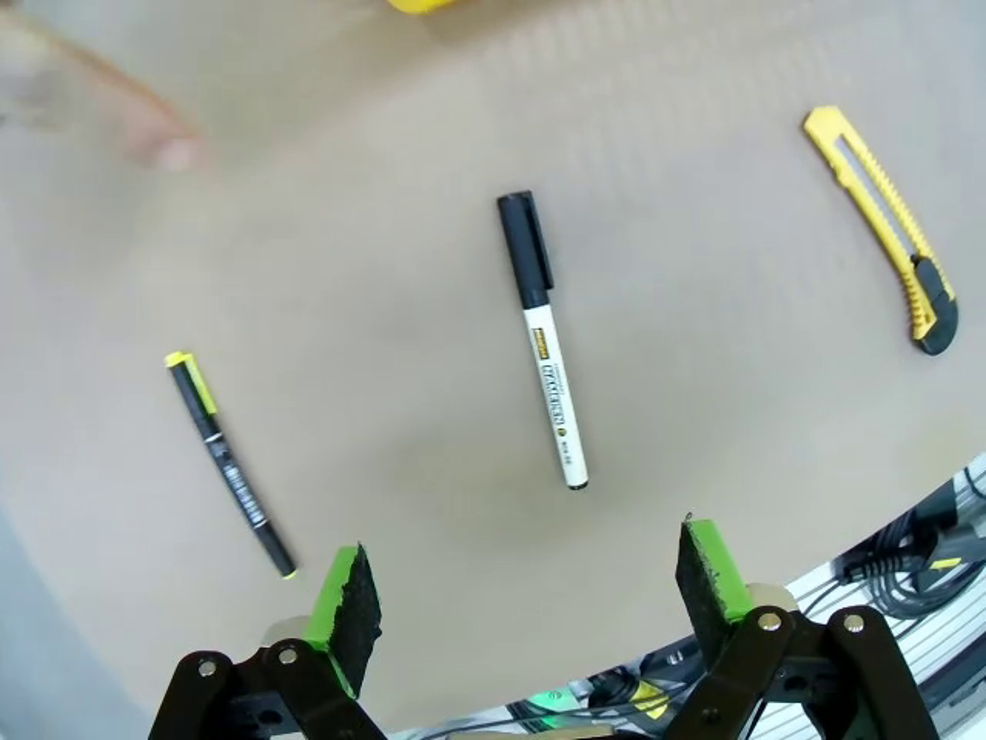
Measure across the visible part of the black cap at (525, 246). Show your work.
Physical size ~ 5.0 cm
Endpoints: (513, 193), (540, 305)
Apparent size = sqrt((540 - 513)**2 + (305 - 193)**2) = 115 px
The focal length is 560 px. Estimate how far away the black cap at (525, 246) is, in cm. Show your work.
Distance = focal length * physical size / apparent size = 560 * 5.0 / 115 = 24.3 cm
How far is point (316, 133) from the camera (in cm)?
23.5
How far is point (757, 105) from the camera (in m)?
0.220
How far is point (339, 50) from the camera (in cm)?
22.6
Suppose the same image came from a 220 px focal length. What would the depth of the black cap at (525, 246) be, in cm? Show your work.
Distance = focal length * physical size / apparent size = 220 * 5.0 / 115 = 9.6 cm
